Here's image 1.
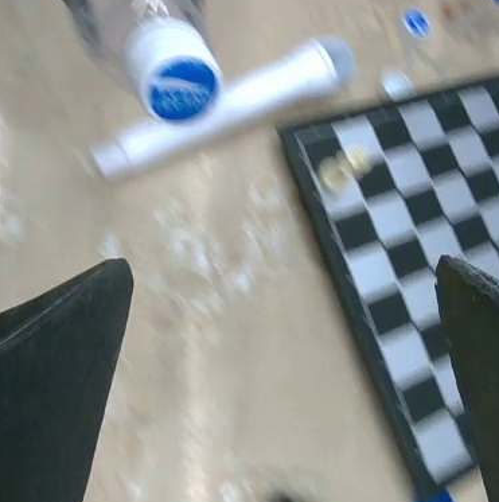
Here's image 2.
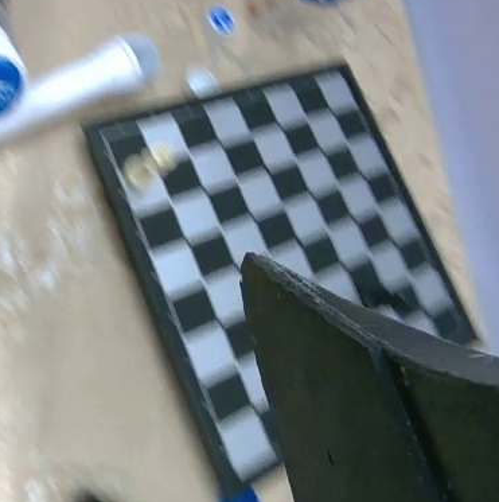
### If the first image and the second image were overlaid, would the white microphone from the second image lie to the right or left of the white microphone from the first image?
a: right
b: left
b

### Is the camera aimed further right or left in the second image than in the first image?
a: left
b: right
b

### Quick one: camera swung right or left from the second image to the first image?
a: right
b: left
b

